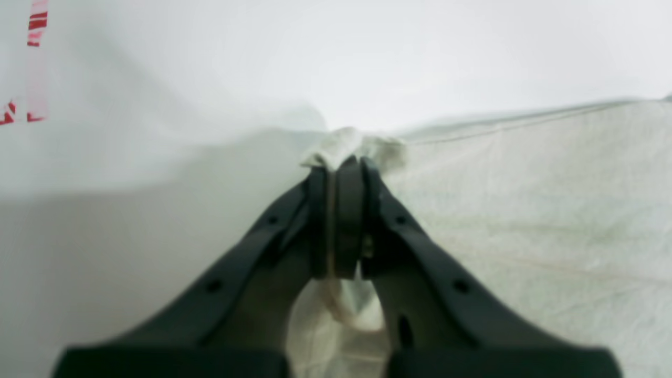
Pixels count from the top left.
Checking: how far is the point at [192, 78] from my camera right now (cm)? A rough figure will do. Digits only.

11

Along the viewing direction, how far away is the point at [296, 83] (cm)? A rough figure will do. Digits only.

11

From the camera, how far is the point at [99, 247] (cm)? A rough figure will do. Digits only.

12

What's the depth of the point at [39, 160] in this frame (cm)? A rough figure will do. Digits only.

11

How much distance lies between the point at [192, 78] and the point at [99, 247], point to point (cm)? A rough figure will do. Digits only.

8

Range to the point at [513, 144] (cm)? A rough figure will do. Digits only.

13

From the camera, how far is the point at [622, 295] (cm)? A rough figure will do. Digits only.

13

The point at [484, 38] is how far from the camera (cm)? A rough figure will do. Digits only.

12

